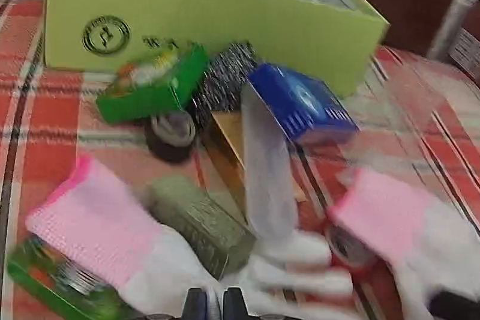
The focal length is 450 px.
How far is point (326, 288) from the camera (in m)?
0.232
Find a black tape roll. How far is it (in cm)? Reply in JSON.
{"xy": [172, 138], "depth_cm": 27.8}
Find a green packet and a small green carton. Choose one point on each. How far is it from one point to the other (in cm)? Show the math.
Green packet: at (64, 288), depth ≈ 18.4 cm
Small green carton: at (154, 84), depth ≈ 26.8 cm
Offset in the image plane ≈ 11.2 cm
Depth offset = 26.8 - 18.4 = 8.4 cm
Straight-line distance = sqrt(offset in the image plane^2 + depth offset^2) = sqrt(11.2^2 + 8.4^2) = 14.0 cm
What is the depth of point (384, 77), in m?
0.461
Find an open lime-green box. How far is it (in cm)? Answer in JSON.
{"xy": [208, 24], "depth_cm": 31.6}
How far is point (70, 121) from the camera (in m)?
0.288
